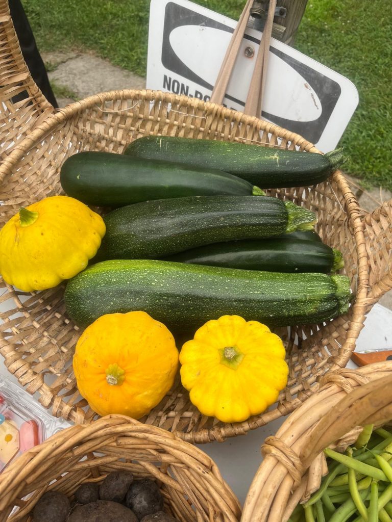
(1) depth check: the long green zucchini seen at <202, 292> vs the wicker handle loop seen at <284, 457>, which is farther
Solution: the long green zucchini
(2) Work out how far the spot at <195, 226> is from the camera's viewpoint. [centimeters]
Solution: 60.5 cm
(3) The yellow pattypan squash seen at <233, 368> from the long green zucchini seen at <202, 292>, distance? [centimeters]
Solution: 9.0 cm
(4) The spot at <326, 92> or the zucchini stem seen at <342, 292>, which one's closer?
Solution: the zucchini stem seen at <342, 292>
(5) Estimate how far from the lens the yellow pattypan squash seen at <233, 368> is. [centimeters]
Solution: 51.6 cm
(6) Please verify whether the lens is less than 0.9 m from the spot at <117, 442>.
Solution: yes
